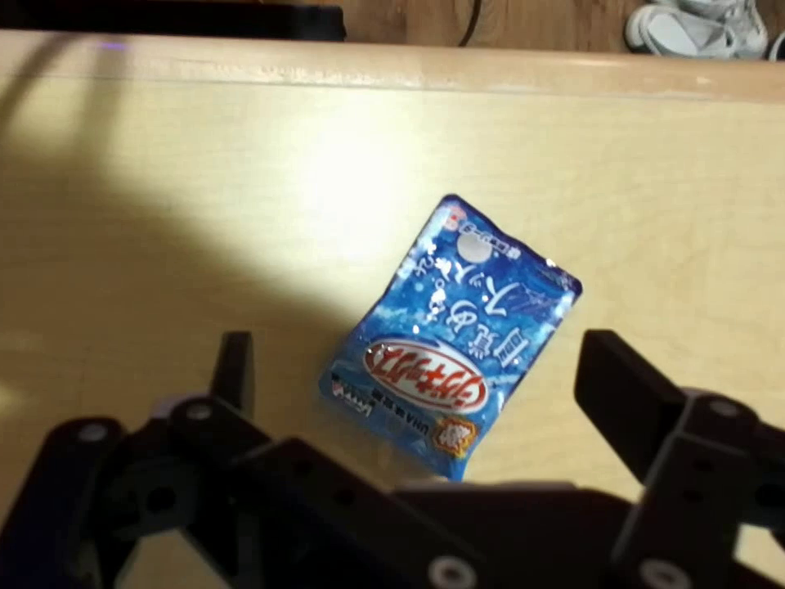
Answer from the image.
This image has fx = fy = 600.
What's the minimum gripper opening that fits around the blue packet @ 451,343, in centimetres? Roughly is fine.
9 centimetres
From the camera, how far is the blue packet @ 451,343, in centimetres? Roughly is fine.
30 centimetres
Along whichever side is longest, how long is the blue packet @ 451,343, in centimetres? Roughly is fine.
12 centimetres
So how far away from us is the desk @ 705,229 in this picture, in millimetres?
316 millimetres
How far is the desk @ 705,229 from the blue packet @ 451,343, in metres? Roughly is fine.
0.15 metres
